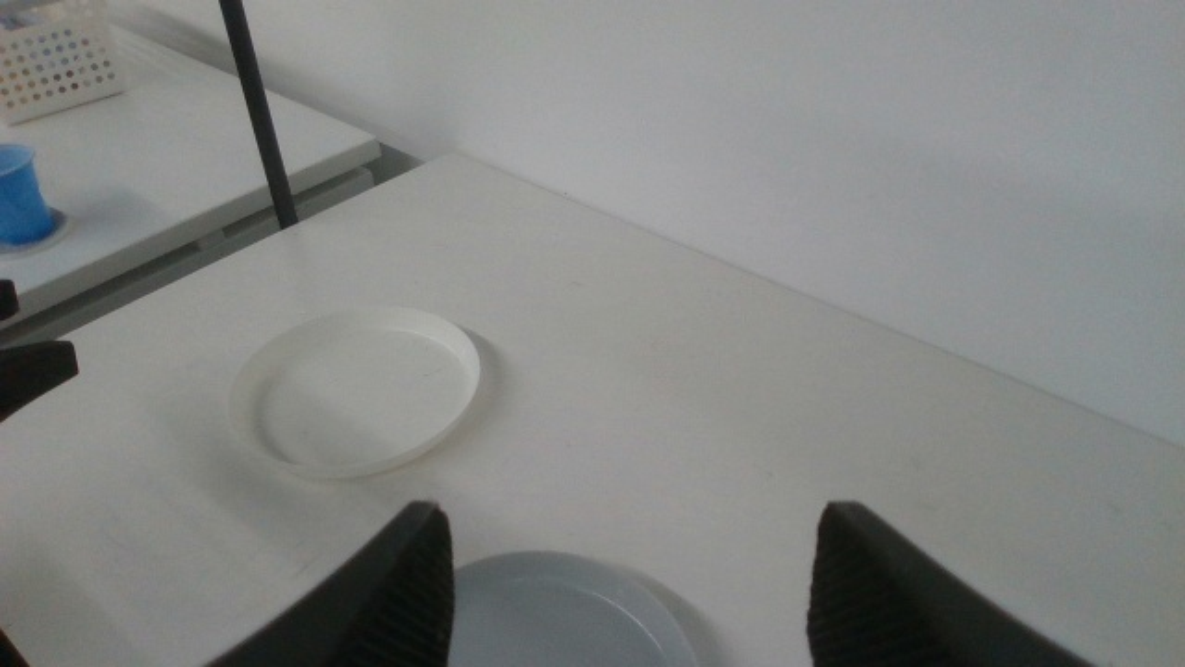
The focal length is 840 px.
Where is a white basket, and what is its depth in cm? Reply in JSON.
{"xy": [54, 67], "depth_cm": 101.8}
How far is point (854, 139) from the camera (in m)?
0.645
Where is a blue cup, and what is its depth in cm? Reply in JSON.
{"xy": [19, 195], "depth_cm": 78.5}
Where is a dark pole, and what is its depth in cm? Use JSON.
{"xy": [260, 112], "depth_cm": 78.3}
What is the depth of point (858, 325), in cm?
70.0
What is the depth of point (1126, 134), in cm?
52.1
